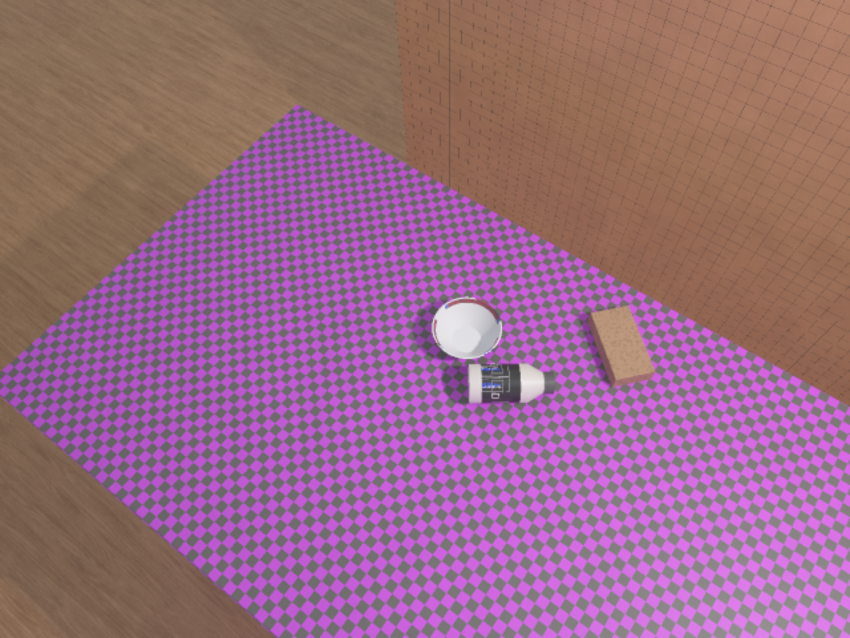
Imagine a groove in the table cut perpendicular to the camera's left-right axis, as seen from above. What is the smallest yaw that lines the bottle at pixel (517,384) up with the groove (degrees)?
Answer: 87
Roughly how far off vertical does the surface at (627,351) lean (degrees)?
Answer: 90
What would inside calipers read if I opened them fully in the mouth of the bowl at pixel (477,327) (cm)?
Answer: 9
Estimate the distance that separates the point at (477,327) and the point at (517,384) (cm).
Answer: 12
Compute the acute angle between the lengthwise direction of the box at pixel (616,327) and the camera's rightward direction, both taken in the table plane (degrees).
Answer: 78
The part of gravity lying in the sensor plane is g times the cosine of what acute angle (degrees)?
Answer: 61
